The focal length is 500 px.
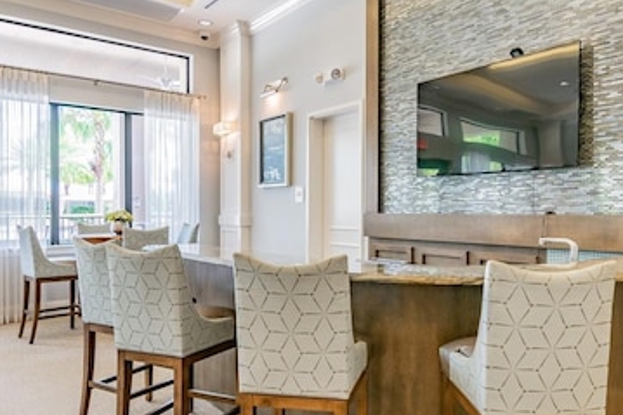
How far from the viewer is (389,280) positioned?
1865mm

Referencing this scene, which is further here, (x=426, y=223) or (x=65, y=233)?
(x=65, y=233)

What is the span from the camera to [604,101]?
2.82m

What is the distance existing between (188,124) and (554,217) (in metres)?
4.93

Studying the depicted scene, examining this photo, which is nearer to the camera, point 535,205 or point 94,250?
point 94,250

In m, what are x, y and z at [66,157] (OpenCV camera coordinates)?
(-2.79, -0.57, 6.00)

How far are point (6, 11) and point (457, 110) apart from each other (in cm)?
494

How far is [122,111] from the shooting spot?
20.7 feet

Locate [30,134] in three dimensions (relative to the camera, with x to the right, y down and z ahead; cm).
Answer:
(-298, -77, 561)

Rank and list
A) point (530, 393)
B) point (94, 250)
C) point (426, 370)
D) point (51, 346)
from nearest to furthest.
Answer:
1. point (530, 393)
2. point (426, 370)
3. point (94, 250)
4. point (51, 346)

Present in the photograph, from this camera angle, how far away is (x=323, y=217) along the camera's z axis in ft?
17.8

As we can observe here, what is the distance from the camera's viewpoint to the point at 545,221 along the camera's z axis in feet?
9.94

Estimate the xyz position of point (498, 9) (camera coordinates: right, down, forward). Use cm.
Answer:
(131, -137, 344)

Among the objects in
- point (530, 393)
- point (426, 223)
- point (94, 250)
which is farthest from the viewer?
point (426, 223)

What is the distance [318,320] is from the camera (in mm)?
1677

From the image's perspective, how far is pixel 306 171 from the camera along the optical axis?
545 centimetres

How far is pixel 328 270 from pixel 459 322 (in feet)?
2.36

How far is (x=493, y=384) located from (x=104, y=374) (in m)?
3.12

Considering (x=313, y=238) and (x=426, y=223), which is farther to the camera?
(x=313, y=238)

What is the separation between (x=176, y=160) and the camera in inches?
259

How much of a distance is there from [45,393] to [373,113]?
327cm

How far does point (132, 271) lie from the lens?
2.20 metres

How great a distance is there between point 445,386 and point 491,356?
47cm
